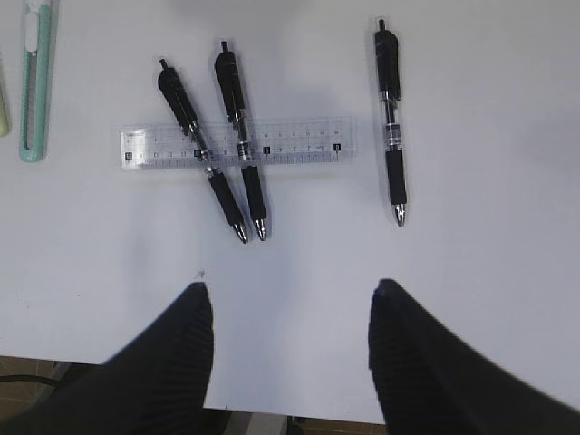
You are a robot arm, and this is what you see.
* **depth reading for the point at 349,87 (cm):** 32
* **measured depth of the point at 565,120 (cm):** 31
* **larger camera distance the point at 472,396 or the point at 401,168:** point at 401,168
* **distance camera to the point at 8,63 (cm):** 34
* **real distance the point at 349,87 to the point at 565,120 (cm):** 15
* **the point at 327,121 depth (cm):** 32
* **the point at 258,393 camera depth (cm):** 33
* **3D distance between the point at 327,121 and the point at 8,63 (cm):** 25
